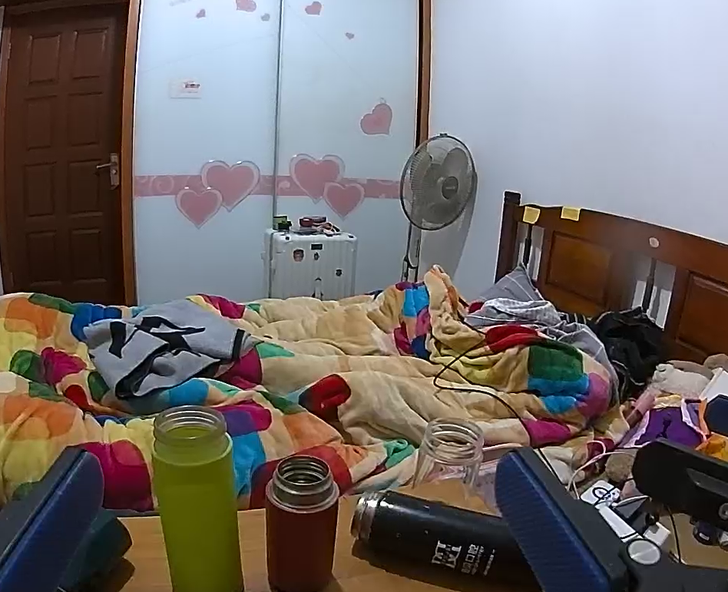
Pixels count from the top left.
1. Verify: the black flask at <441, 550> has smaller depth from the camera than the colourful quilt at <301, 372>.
Yes
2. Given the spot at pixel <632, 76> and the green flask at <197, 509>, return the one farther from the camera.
spot at pixel <632, 76>
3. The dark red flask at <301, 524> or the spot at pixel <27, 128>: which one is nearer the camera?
dark red flask at <301, 524>
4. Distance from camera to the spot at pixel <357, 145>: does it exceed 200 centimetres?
Yes
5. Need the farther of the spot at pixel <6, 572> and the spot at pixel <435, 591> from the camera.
spot at pixel <435, 591>
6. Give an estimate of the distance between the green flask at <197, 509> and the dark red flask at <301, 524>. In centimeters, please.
8.4
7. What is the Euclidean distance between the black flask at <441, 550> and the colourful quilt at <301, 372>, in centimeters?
59.1
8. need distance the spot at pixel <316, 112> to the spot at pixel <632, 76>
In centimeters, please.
152.9
